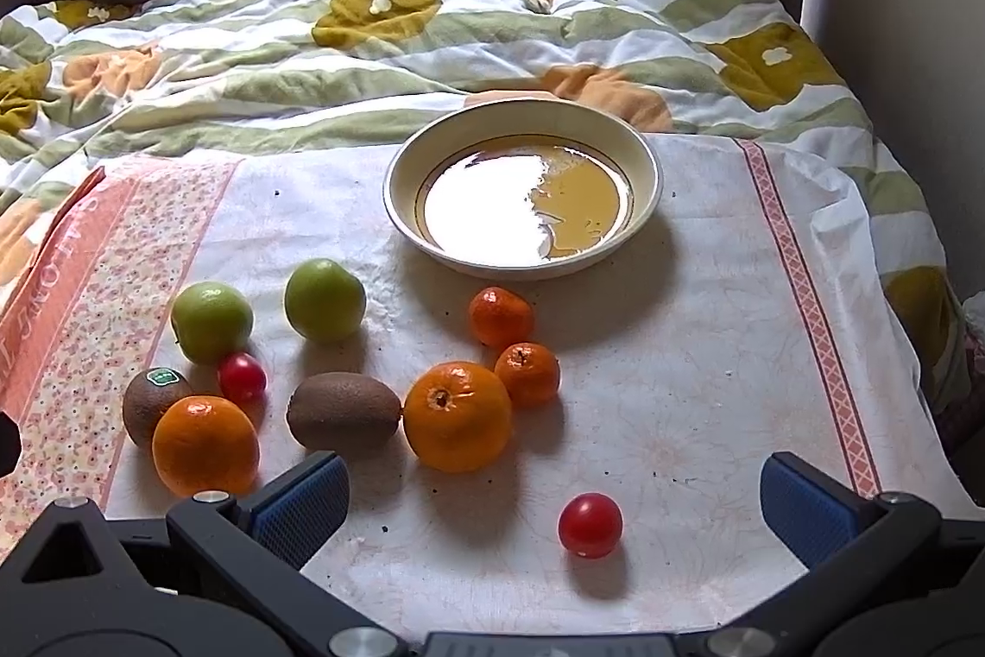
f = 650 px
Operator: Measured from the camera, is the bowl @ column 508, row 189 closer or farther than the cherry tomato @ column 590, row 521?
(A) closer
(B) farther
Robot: (B) farther
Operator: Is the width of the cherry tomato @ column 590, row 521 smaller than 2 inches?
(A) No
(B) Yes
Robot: (B) Yes
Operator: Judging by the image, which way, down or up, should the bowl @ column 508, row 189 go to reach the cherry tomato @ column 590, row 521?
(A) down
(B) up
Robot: (A) down
